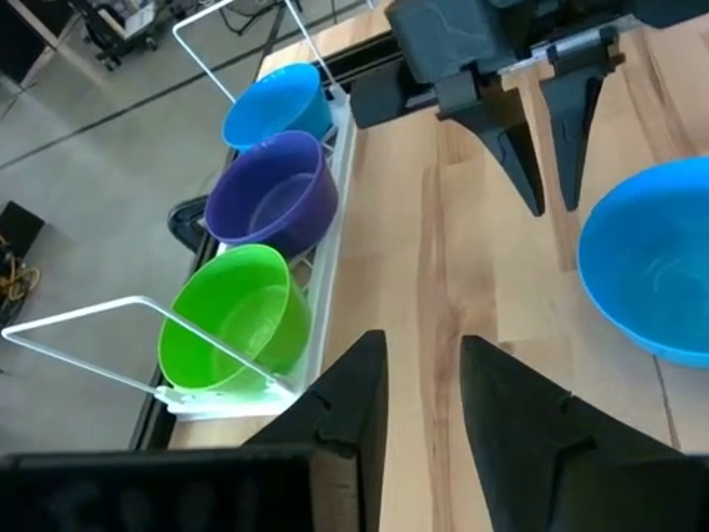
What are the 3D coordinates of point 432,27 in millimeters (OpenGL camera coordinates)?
(30, 92, -182)

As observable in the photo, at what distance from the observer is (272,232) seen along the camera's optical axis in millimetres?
379

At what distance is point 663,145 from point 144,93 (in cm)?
364.9

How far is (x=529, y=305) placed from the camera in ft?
1.003

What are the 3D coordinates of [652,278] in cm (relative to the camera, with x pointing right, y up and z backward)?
(17.7, -0.7, -27.3)

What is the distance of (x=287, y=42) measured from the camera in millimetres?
2772

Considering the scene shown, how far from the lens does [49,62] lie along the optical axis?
4873mm

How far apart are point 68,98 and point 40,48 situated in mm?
973

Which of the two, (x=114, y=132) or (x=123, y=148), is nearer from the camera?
(x=123, y=148)

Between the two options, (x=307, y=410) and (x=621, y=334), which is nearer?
(x=307, y=410)

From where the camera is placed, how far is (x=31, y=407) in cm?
203.1

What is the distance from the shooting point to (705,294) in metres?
0.254

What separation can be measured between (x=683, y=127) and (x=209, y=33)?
3724mm

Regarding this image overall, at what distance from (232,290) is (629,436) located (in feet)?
1.224

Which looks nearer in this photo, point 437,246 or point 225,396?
point 225,396

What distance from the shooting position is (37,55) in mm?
4635

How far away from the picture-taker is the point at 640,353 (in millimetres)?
257

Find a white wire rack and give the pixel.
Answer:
(322, 281)
